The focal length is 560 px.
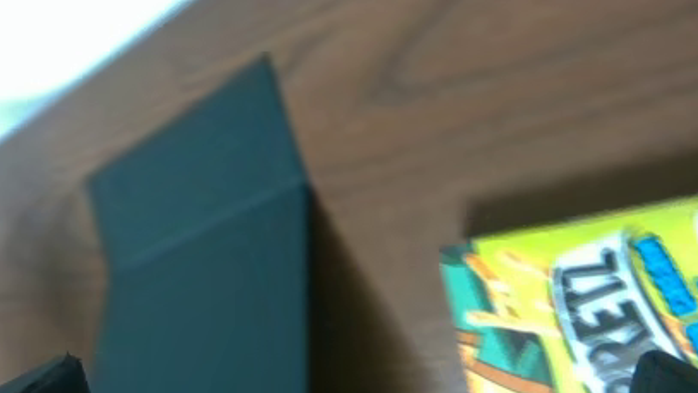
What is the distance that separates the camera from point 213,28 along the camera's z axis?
0.344 metres

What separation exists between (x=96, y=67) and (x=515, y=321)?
353 mm

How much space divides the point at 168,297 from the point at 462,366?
19.1 centimetres

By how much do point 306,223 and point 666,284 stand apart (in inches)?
6.82

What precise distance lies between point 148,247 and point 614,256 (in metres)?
0.302

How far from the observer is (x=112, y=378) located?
355 mm

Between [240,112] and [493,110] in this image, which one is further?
[240,112]

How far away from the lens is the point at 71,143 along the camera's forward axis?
1.435 feet

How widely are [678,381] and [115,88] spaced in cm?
40.1

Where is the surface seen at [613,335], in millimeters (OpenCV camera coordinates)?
(94, 50, 197)

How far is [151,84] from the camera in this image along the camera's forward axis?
379 mm

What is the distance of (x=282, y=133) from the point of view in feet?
1.032

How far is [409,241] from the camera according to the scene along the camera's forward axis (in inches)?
10.74

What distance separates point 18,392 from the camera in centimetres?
7.8

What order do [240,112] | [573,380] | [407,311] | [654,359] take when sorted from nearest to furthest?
[654,359]
[573,380]
[407,311]
[240,112]

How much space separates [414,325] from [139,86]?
252 mm

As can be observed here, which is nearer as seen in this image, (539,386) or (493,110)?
(539,386)

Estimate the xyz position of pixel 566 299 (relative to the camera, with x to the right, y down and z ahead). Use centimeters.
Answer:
(8.1, 3.8, 20.6)

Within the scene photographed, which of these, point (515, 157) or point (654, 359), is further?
point (515, 157)

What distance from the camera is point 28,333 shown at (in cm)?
48.6

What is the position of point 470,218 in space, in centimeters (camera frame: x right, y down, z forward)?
(5.6, 1.0, 25.5)

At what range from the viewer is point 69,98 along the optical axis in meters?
0.438

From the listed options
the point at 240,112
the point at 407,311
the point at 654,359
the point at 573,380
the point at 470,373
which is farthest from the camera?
the point at 240,112
